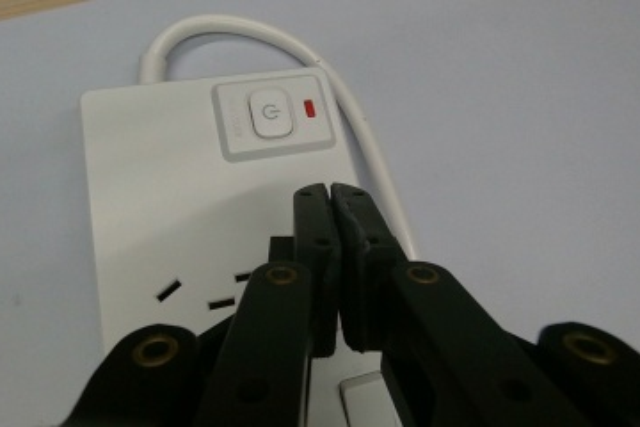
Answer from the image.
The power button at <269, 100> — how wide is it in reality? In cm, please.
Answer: 1.2
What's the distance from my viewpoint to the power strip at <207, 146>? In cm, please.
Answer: 12.5
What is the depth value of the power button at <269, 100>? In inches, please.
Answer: 5.2
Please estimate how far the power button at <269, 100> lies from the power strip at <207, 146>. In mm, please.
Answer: 26
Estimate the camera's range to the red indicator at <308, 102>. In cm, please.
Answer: 13.4
